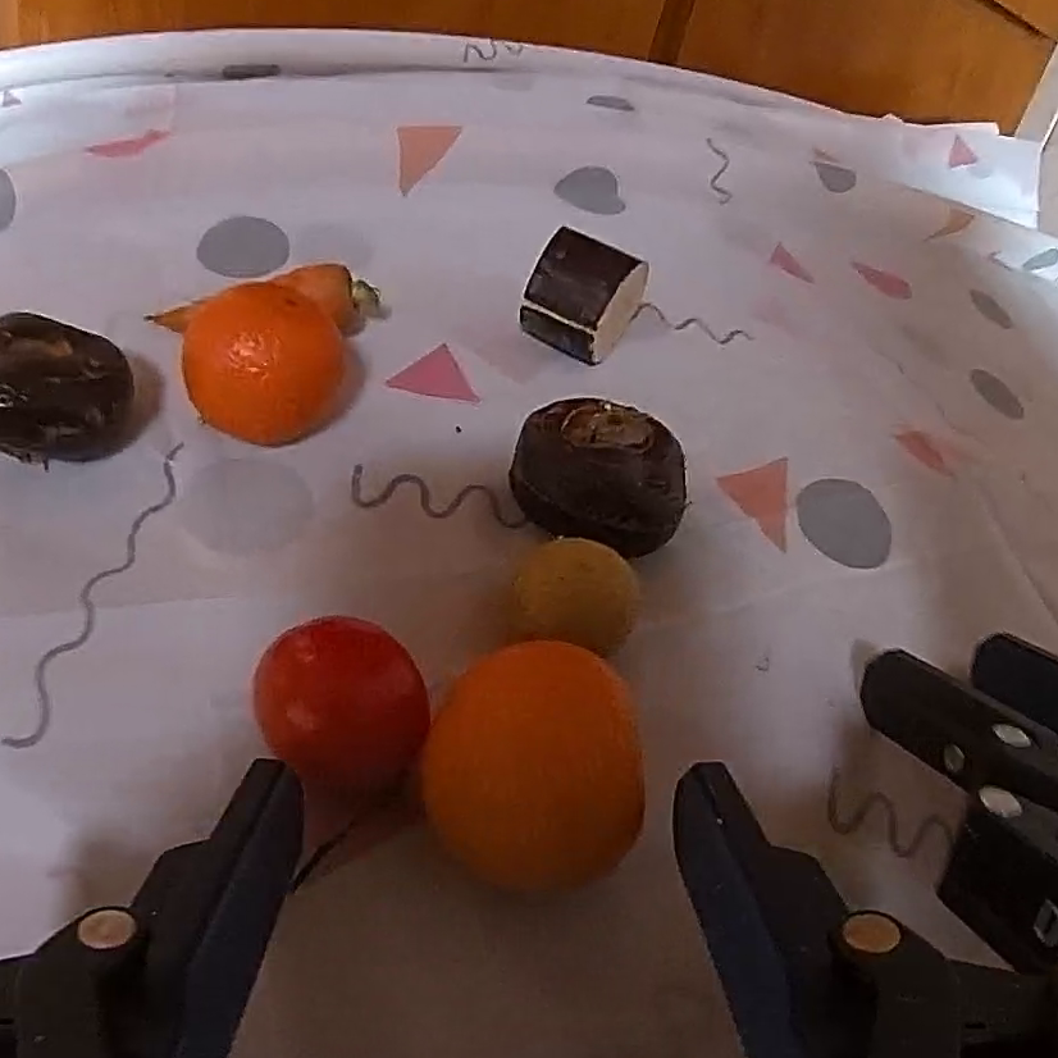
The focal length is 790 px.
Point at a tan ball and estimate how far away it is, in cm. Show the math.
Position in the image: (573, 589)
Opposite edges: (513, 580), (639, 607)
Size in the image = √((639 - 513)² + (607 - 580)²) = 129 px
Physical size ≈ 2.5 cm
Depth = focal length · physical size / size in the image = 790 · 2.5 / 129 = 15.3 cm
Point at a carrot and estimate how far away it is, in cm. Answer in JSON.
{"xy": [338, 283], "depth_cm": 20.2}
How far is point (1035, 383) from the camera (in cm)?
30.5
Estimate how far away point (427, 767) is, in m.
0.116
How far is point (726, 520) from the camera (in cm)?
19.6
